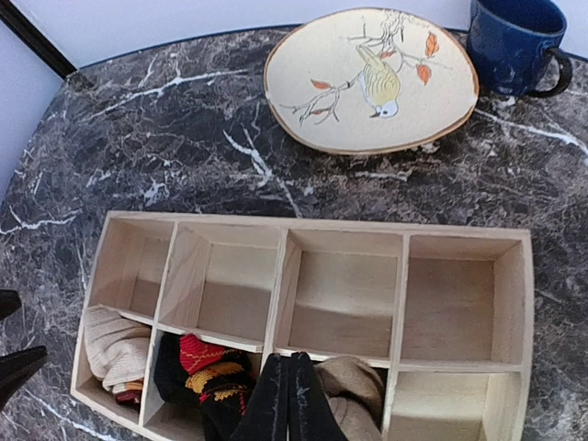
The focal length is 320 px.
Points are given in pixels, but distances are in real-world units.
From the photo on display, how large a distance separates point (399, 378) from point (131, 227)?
9.51 inches

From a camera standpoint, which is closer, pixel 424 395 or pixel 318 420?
pixel 318 420

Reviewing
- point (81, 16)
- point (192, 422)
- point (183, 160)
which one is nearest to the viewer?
point (192, 422)

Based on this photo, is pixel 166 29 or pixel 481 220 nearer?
pixel 481 220

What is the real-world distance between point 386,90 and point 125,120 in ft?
1.044

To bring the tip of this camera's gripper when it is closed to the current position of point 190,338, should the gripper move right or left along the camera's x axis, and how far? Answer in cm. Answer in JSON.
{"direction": "left", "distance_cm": 5.6}

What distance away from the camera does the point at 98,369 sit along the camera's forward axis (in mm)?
193

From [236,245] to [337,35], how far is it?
24.5 cm

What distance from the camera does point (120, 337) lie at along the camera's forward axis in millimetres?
200

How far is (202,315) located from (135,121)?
0.863 feet

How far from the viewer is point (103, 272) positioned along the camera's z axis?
0.746ft

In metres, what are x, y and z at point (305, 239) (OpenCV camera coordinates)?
(0.013, 0.012, 0.204)

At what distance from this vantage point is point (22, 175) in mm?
413

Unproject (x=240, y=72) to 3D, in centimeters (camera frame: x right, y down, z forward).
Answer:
(-5.2, -17.1, 33.3)

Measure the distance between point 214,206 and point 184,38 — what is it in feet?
1.054

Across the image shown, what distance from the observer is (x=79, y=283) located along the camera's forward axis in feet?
0.945

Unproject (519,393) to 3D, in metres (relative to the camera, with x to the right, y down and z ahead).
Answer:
(0.125, 0.093, 0.118)

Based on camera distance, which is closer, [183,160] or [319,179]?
[319,179]

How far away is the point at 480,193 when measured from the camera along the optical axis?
0.215 m

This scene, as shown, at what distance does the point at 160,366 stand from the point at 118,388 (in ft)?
0.181

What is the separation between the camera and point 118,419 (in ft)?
0.557

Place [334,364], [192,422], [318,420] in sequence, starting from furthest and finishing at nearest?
[192,422], [334,364], [318,420]

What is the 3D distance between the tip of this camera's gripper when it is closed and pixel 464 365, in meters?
0.110

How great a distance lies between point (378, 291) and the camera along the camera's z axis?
0.209 metres

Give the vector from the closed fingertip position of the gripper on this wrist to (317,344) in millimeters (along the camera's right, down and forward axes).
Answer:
(22, 34, 113)

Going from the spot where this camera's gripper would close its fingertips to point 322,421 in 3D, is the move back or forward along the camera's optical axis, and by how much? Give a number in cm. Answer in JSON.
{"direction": "back", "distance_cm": 3.4}

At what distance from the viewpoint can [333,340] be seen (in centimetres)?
20.5
